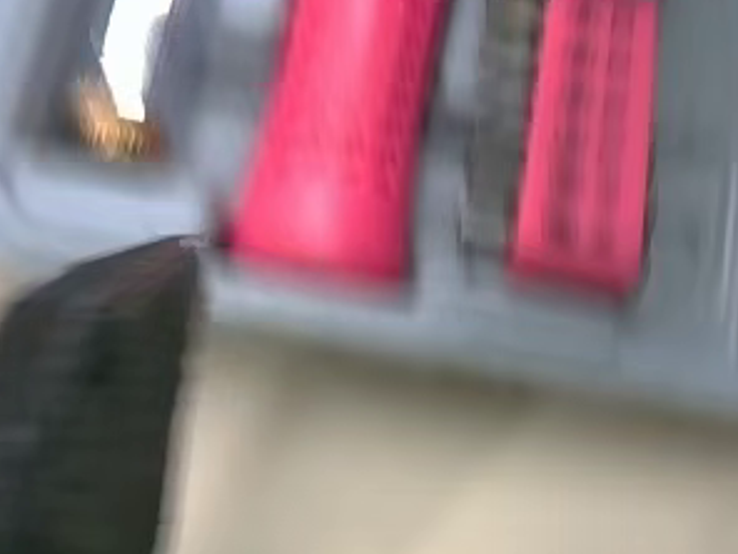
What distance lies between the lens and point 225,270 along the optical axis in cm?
13.2

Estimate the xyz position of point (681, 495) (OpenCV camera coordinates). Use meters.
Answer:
(0.044, 0.030, 0.132)

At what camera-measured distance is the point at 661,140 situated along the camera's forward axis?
13.8cm

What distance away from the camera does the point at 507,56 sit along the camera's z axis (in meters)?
0.140

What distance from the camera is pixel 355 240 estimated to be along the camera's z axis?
5.03 inches

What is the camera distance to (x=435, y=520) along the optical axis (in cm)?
13.2

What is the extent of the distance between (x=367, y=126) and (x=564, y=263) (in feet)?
0.106

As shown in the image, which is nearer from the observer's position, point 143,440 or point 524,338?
point 143,440

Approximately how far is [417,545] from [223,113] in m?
0.064

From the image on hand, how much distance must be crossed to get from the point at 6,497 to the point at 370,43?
9.1 centimetres

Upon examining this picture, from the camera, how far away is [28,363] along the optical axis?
0.069 m

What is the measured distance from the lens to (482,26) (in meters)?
0.143

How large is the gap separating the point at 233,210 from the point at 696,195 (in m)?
0.065

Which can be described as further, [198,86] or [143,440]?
[198,86]

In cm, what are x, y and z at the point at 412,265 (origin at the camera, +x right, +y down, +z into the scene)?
(0.6, -0.2, 13.2)

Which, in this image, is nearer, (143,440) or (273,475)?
(143,440)

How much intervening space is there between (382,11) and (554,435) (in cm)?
6.4

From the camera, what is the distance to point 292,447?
135mm

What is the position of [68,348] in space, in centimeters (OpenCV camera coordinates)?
(-2.1, 0.5, 7.0)

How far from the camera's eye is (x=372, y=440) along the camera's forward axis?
13.5cm
